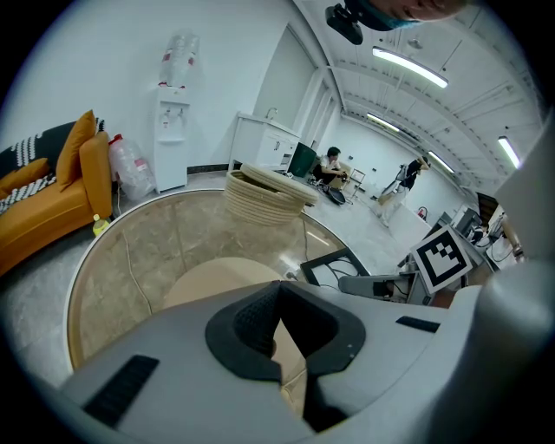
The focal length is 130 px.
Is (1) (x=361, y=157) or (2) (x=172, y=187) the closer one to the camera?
(2) (x=172, y=187)

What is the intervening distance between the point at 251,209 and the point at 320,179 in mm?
2871

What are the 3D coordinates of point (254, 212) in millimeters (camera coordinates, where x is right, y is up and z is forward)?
(-53, 16, 286)

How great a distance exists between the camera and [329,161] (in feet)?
7.95

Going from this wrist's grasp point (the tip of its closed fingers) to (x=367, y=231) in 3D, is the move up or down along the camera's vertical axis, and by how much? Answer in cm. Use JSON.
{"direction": "down", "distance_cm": 14.4}

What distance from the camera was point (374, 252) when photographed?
4.499 ft

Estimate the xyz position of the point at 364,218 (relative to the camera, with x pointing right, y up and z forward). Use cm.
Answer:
(163.6, 1.8, 223.8)

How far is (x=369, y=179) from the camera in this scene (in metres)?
4.46

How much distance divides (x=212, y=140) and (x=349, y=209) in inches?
97.59

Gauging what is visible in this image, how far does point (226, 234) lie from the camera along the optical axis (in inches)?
18.98

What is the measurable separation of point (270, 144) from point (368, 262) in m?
1.79

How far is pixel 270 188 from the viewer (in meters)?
0.28

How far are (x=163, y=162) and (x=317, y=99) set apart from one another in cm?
400.5

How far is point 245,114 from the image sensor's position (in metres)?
1.33

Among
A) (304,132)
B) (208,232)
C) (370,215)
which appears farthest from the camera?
(304,132)

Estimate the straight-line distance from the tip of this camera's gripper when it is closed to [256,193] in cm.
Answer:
19.7

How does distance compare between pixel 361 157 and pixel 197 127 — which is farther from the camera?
pixel 361 157

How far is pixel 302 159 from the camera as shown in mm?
2563

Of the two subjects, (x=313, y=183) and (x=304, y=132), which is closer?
(x=313, y=183)

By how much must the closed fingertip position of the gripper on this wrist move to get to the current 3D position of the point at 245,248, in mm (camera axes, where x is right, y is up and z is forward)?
(-144, -68, 416)

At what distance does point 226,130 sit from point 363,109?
15.956ft

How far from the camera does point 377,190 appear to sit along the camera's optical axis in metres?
4.43

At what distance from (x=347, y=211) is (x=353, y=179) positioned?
2.01 m

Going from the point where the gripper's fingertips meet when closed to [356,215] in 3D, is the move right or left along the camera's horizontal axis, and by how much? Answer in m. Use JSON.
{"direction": "right", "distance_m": 1.428}

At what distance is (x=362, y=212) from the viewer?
251.6 centimetres

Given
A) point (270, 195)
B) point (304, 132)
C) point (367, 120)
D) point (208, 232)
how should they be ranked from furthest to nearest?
point (367, 120) > point (304, 132) > point (208, 232) > point (270, 195)

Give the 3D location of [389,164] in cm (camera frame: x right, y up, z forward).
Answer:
(419.8, 207.4, 386.6)
